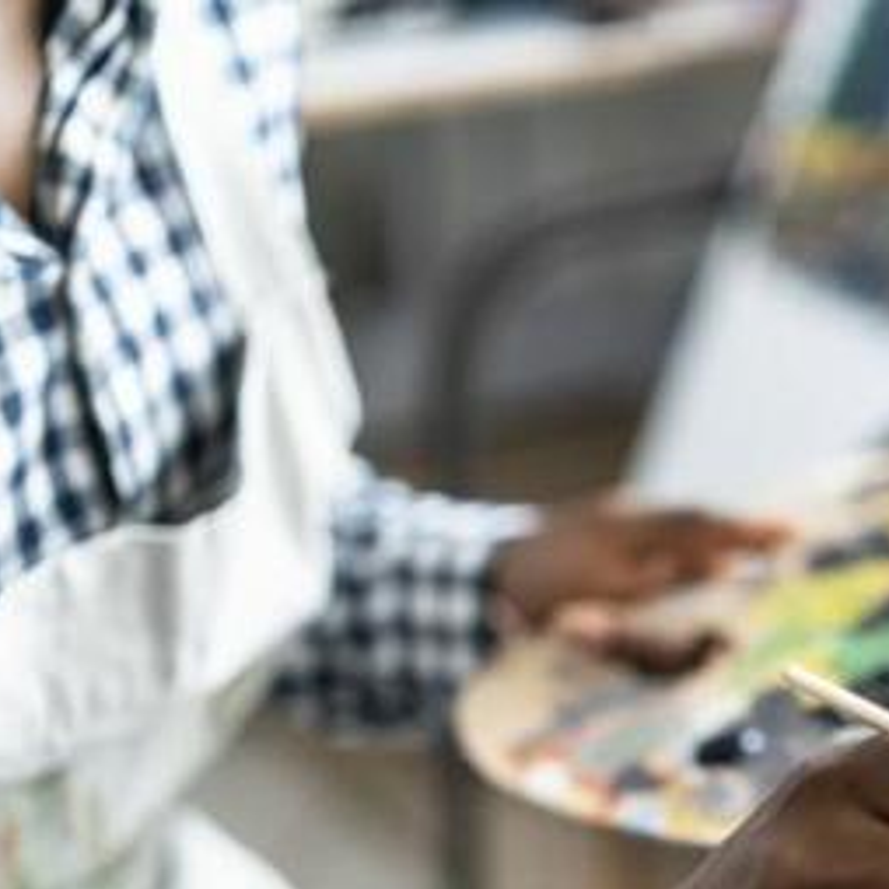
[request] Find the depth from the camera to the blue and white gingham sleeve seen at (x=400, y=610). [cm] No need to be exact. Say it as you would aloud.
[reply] one hundred seventy-two centimetres
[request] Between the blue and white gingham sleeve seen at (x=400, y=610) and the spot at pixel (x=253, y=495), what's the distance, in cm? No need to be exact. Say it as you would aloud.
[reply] sixteen centimetres
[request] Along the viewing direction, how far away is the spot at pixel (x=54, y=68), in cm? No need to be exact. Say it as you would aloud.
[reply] one hundred forty-nine centimetres
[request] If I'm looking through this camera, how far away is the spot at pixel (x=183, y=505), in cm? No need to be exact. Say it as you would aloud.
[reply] one hundred fifty-seven centimetres
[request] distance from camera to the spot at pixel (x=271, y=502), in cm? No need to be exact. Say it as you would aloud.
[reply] one hundred fifty-eight centimetres
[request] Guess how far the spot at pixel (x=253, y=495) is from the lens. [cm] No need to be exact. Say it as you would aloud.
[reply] one hundred fifty-six centimetres
